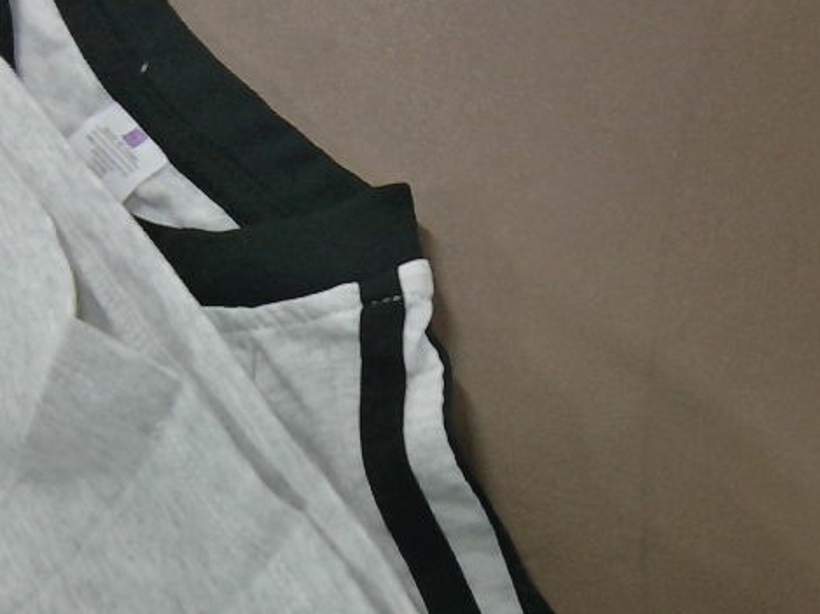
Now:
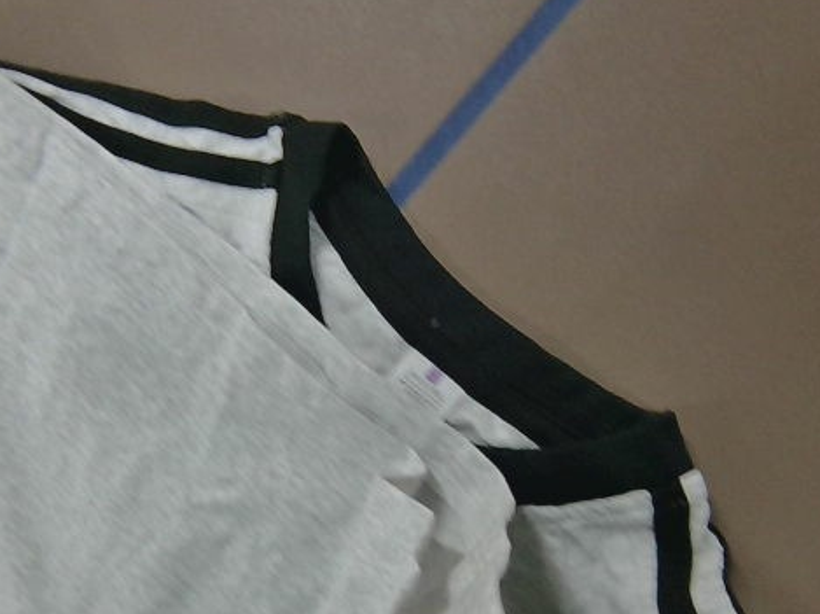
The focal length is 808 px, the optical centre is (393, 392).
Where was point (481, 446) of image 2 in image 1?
[168, 226]
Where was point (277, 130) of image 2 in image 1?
out of view
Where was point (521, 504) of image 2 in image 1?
[206, 306]
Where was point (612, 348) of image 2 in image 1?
[353, 111]
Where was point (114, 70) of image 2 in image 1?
out of view
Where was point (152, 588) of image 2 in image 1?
out of view
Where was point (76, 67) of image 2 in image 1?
out of view
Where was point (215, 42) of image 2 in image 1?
out of view
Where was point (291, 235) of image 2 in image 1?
out of view
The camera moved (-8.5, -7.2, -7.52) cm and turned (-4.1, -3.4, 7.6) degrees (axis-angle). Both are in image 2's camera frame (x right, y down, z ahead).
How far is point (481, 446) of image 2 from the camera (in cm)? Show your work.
Same point in image 1: (168, 226)
Lens distortion: small
Corrected for the turn = (168, 226) rotated by (4.1, 3.4, -7.6) degrees = (192, 196)
Disparity in x = 192 - 481 = -289 px
Pixels from centre = 192 - 393 = -201 px
Depth = (focal length · move right - pixels from centre · move ahead) / disparity = (808 · (-8.5) - (-201) · (-7.52)) / (-289) = (-6868 - 1511.52) / (-289) = -8379.52 / (-289) = 29.0 cm
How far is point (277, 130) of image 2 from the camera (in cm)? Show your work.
Same point in image 1: out of view, so can't triangulate
Depth by eye ≈ 31.5 cm
